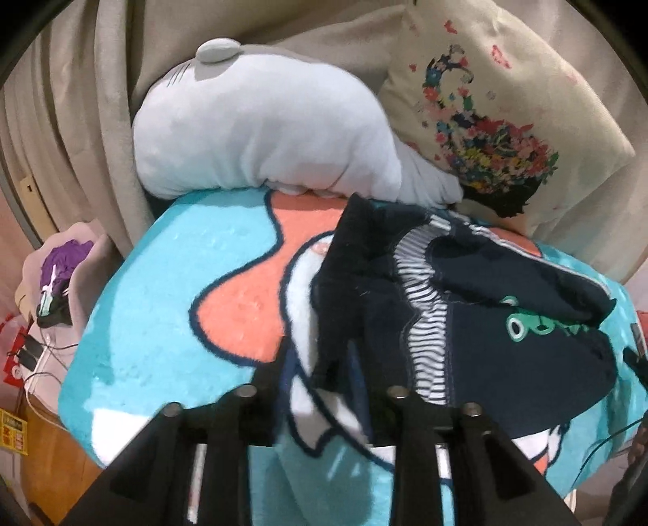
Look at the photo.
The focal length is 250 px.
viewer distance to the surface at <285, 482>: 12.1 centimetres
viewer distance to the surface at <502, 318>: 19.8 centimetres
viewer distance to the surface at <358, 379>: 8.7 centimetres
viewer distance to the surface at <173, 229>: 26.5 centimetres
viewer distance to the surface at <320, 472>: 12.8 centimetres
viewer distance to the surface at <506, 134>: 18.6 centimetres
